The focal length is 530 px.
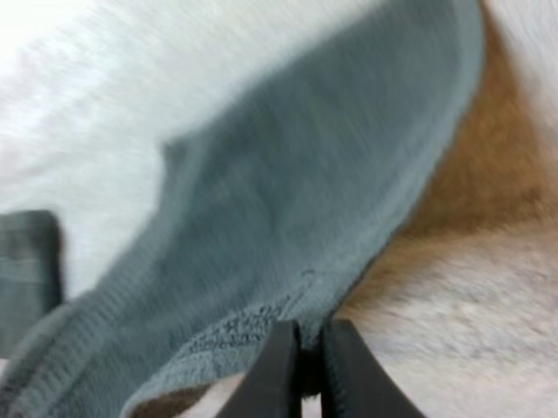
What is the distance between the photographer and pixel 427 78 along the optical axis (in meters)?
0.349

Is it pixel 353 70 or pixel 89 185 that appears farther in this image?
pixel 89 185

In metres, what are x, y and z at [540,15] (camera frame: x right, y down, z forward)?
(0.139, -0.110, 0.291)

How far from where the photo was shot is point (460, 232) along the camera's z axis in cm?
30.9

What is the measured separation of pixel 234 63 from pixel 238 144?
64 mm

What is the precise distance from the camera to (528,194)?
290mm

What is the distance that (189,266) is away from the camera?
0.440 m

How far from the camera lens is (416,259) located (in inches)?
12.75

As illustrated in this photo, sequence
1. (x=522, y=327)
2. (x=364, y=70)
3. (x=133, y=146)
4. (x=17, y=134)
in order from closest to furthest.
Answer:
(x=522, y=327), (x=364, y=70), (x=133, y=146), (x=17, y=134)

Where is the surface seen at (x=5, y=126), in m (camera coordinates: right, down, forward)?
(-0.331, -0.107, 0.634)

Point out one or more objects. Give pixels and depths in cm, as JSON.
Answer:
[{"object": "folded towel", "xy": [27, 271], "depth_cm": 54.5}]

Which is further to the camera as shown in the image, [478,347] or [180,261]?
[180,261]

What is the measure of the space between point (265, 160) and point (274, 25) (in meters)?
0.101

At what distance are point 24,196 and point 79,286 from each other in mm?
148

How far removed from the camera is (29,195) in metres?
0.594

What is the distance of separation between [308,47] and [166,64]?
148mm

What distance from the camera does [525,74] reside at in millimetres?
295

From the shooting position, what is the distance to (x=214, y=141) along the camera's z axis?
1.432ft
